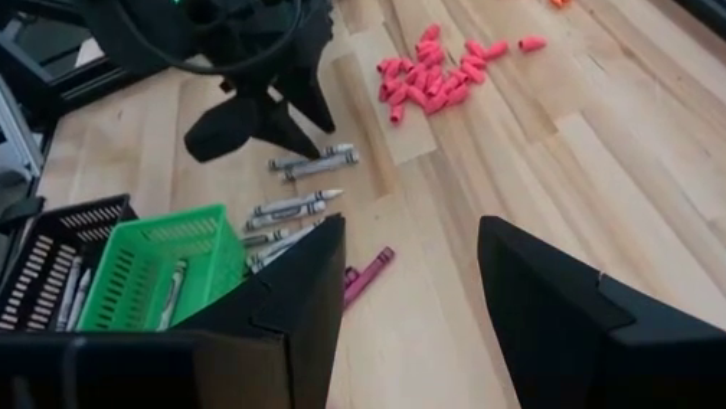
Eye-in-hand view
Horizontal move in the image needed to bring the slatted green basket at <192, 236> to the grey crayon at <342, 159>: right.
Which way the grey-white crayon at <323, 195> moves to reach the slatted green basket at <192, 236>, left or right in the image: left.
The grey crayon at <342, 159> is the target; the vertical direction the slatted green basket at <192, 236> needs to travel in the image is up.
